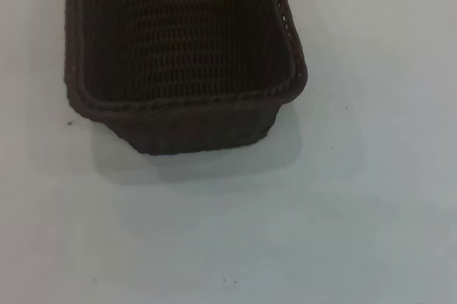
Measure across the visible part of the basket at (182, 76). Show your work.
Real size: about 19.0 cm
Edges: (65, 77), (306, 77)
Size in the image = 306 - 65 = 241 px
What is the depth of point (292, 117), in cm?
56.1
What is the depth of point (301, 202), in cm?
50.7
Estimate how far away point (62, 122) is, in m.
0.534
